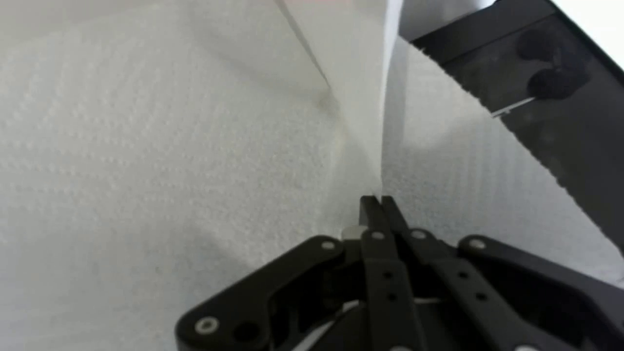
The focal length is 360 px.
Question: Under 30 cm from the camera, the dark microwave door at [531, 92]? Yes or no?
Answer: Yes.

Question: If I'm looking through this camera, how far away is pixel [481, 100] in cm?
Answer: Around 20.0 cm.

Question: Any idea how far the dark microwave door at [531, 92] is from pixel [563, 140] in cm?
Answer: Around 3.1 cm.

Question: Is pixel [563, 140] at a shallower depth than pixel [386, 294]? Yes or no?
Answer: No.

